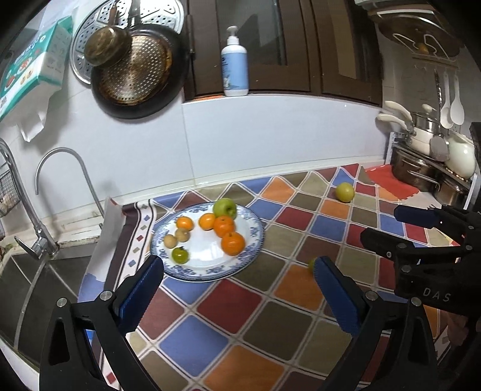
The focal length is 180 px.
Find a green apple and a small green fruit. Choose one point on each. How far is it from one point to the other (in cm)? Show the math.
Green apple: at (224, 207), depth ≈ 36.1 cm
Small green fruit: at (344, 192), depth ≈ 39.4 cm
Offset in the image plane ≈ 28.7 cm
Depth offset = 39.4 - 36.1 = 3.3 cm
Distance = sqrt(offset in the image plane^2 + depth offset^2) = sqrt(28.7^2 + 3.3^2) = 28.9 cm
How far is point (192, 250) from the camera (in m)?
0.319
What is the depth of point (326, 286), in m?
0.085
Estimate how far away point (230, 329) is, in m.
0.194
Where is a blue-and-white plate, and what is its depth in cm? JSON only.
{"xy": [209, 263], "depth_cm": 28.9}
